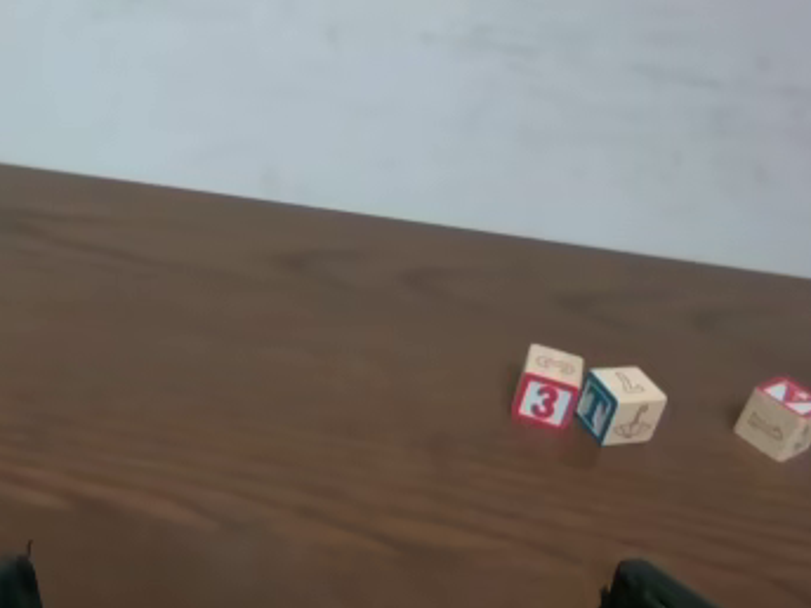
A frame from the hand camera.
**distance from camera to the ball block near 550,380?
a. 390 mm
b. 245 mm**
a. 390 mm

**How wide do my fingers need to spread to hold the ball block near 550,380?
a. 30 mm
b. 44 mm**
a. 30 mm

